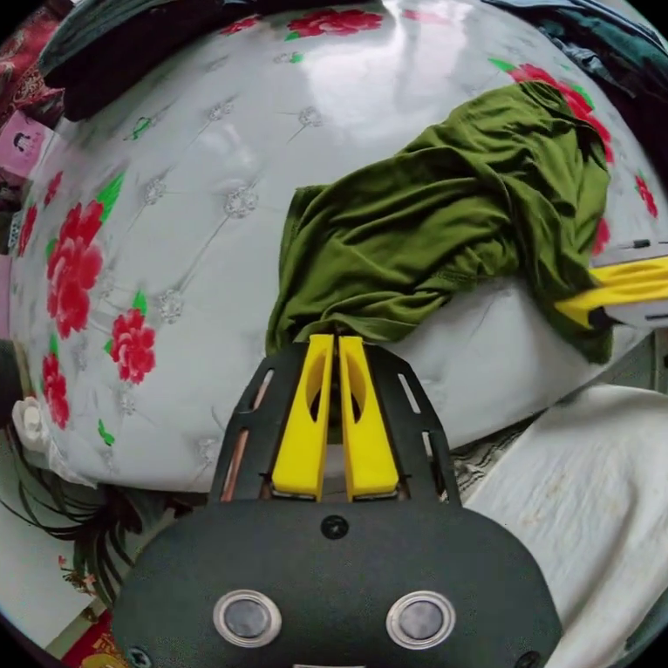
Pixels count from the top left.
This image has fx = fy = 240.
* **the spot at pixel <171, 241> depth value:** 19.9 centimeters
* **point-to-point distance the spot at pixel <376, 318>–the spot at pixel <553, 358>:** 17.0 centimeters
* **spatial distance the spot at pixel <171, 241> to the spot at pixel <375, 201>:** 19.2 centimeters
